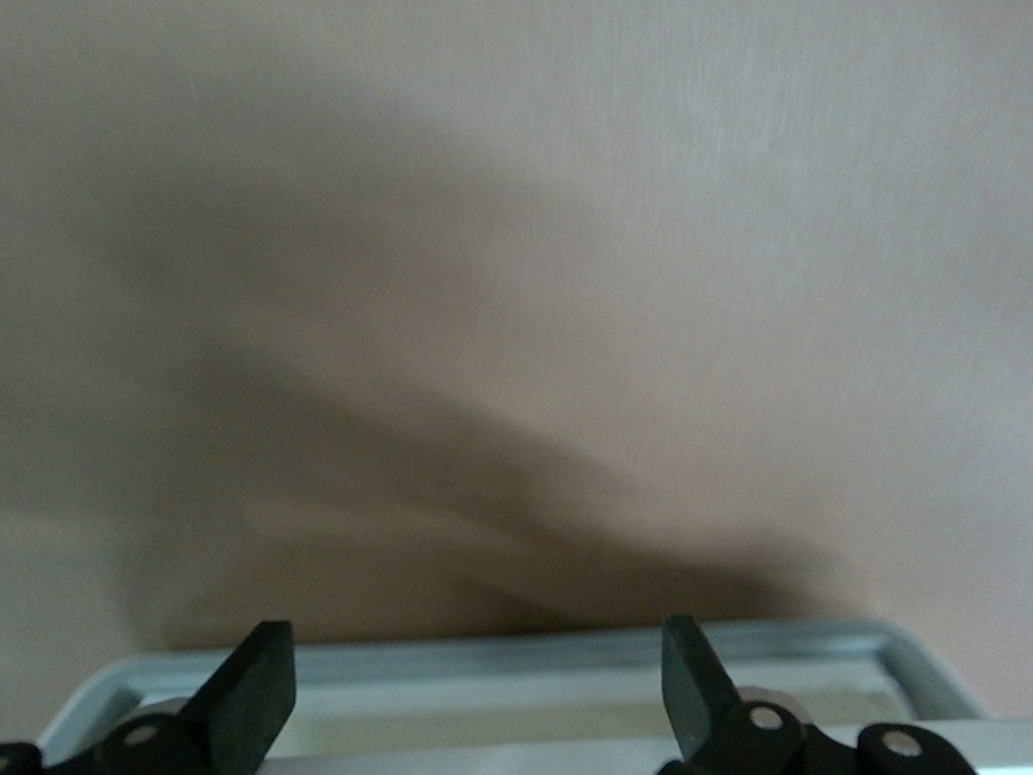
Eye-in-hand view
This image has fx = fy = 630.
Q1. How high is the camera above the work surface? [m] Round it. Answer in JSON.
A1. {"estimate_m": 0.17}

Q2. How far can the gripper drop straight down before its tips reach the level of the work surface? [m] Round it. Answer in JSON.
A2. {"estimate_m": 0.04}

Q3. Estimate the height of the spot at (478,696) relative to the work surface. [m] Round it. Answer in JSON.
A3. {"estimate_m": 0.02}

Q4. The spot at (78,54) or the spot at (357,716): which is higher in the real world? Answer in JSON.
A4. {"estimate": "spot at (357,716)"}

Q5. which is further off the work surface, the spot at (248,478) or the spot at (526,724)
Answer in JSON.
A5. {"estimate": "spot at (526,724)"}

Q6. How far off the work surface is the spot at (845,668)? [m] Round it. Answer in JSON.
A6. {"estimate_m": 0.02}

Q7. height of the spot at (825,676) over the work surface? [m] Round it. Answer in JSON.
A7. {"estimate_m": 0.02}

